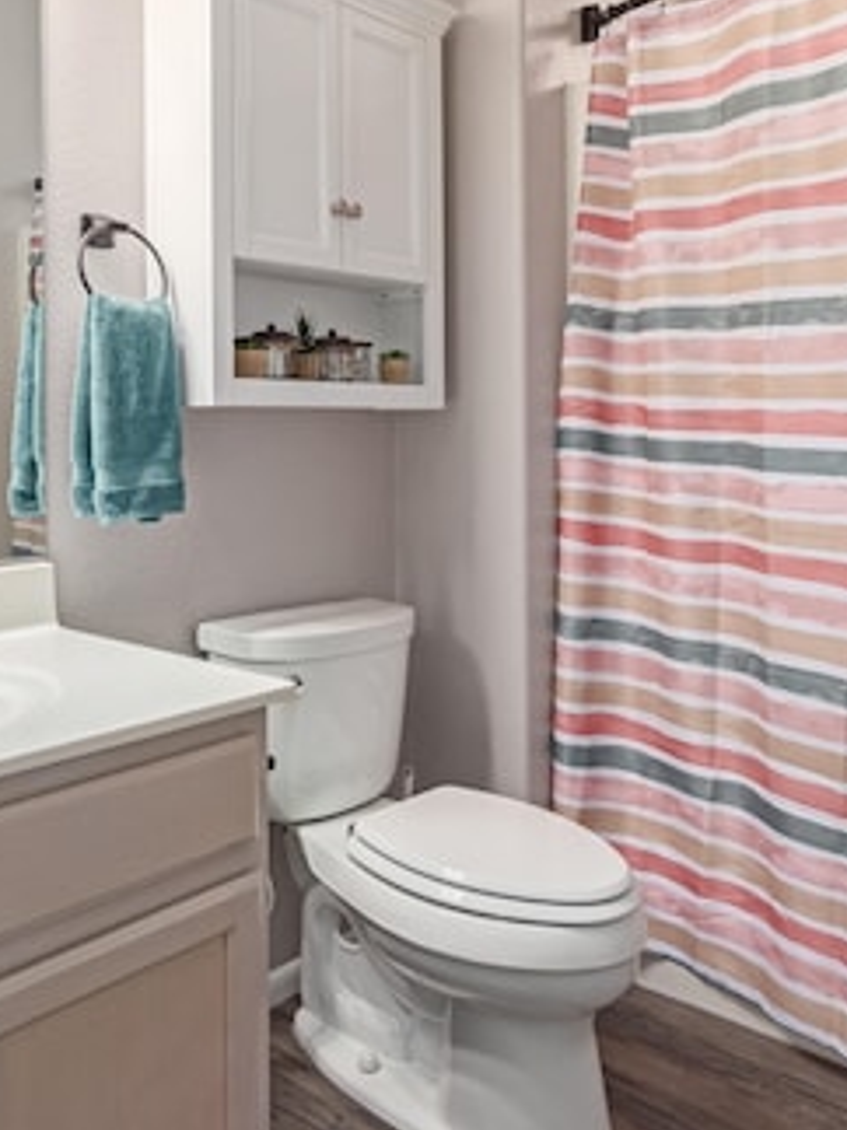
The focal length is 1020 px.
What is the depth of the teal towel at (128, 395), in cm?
157.1
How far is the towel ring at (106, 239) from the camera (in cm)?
165.5
